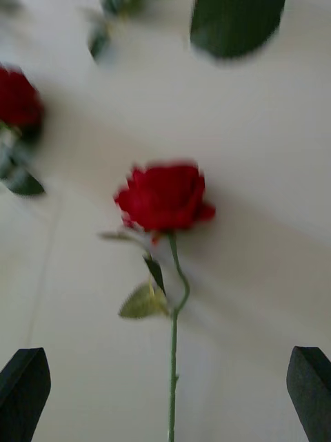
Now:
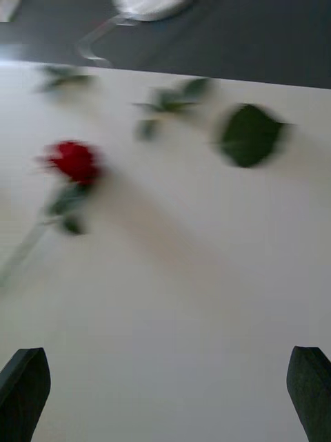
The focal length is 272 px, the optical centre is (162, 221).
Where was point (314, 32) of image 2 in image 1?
out of view
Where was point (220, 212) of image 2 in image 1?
[209, 125]
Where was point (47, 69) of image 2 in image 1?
out of view
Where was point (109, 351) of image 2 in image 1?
[99, 332]
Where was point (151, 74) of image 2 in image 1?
out of view
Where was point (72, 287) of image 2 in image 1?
[40, 263]
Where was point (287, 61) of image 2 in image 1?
out of view
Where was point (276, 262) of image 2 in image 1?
[295, 171]
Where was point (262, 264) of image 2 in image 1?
[277, 178]
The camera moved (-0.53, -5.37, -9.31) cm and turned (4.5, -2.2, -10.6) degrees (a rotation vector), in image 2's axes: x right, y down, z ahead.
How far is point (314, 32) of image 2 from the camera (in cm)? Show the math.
In image 1: out of view, so can't triangulate
Depth ~ 124.0 cm
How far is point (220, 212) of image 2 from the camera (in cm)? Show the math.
In image 1: (209, 125)
Lens distortion: small
With the camera's turn undone = (209, 125) rotated by (-4.5, 2.2, 10.6) degrees = (233, 159)
Disparity in y = 159 - 212 = -53 px
Pixels from centre = 159 - 221 = -62 px
Depth = (focal length * move down - pixels from centre * move ahead) / disparity = (272 * (-5.37) - (-62) * (-9.31)) / (-53) = (-1460.64 - 577.22) / (-53) = -2037.86 / (-53) = 38.5 cm
